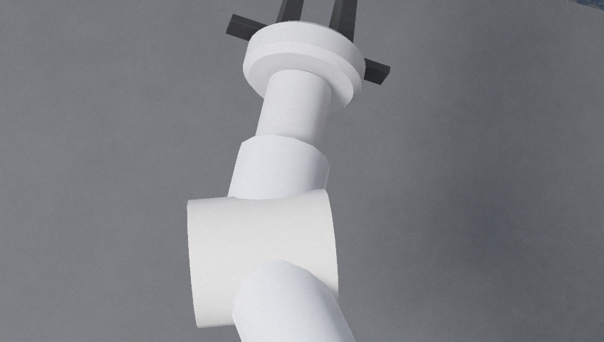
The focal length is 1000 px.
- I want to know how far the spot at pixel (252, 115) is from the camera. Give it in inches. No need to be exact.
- The range from the camera to the spot at pixel (252, 115) is 37 inches.
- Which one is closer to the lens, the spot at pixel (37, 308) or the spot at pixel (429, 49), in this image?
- In the comparison between the spot at pixel (37, 308) and the spot at pixel (429, 49), the closer to the camera is the spot at pixel (37, 308).
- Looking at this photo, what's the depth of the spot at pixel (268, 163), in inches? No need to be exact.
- The spot at pixel (268, 163) has a depth from the camera of 24 inches.
